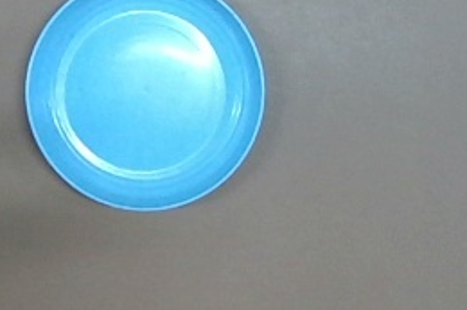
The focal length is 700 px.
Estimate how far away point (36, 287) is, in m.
0.605
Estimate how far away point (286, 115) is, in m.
0.600
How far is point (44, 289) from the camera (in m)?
0.605
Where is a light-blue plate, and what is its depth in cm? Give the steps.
Location: (144, 72)
Endpoints: (26, 92), (264, 92)
Apparent span = 264 - 26 = 238 px
Real span: about 19.8 cm
Distance = focal length * real span / apparent span = 700 * 19.8 / 238 = 58.2 cm
